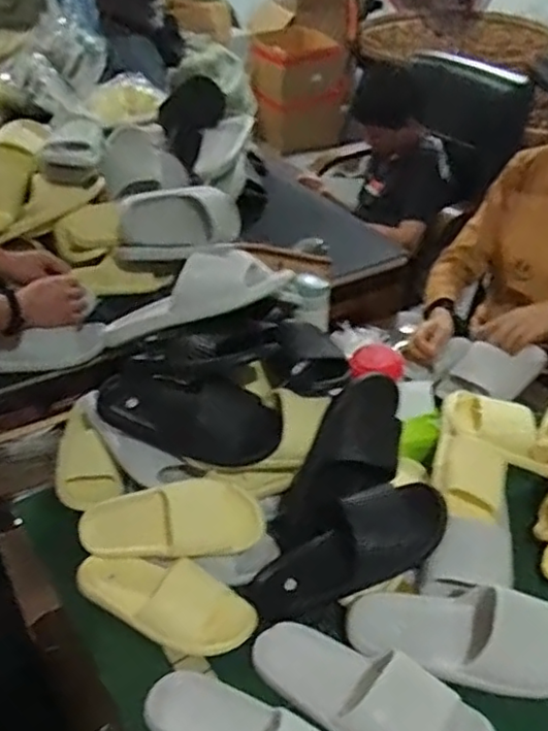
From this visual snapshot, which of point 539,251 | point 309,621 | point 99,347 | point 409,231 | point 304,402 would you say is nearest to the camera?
point 309,621

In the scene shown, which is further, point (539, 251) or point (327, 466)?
point (539, 251)

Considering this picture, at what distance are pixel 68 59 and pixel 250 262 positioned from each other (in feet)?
4.666

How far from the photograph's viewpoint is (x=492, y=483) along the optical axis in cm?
91.8

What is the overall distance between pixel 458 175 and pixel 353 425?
1246mm

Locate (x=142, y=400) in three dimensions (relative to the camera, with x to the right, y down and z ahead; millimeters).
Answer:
(-182, 50, 917)

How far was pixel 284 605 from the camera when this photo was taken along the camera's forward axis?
80.5 cm

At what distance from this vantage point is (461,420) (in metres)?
0.965

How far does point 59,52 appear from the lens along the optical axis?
6.517ft

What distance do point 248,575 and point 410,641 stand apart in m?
0.222

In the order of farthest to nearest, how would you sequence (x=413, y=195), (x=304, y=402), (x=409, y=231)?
(x=413, y=195) → (x=409, y=231) → (x=304, y=402)

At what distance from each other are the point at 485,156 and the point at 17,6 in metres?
1.684

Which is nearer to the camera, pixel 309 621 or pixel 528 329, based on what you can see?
pixel 309 621

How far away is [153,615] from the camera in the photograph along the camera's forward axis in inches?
30.92

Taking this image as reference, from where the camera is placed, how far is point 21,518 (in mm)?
946

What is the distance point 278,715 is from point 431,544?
0.899ft

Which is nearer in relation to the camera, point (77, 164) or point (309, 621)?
point (309, 621)

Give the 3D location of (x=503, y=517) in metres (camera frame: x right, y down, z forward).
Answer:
(0.316, 0.210, 0.909)

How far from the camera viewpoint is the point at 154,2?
7.287 feet

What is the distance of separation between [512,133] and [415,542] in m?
1.433

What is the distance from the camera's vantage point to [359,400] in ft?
2.937

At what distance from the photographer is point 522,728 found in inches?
26.83

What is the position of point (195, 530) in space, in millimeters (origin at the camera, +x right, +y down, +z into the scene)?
(-99, 210, 819)
